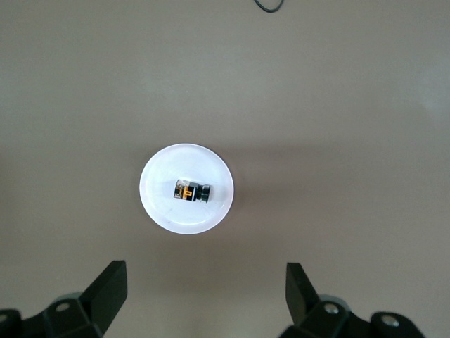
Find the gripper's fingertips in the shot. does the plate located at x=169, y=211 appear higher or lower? higher
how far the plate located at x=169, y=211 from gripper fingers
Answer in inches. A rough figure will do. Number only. 16
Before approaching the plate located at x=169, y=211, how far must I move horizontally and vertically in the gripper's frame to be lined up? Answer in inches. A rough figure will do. left by 4, then down by 3
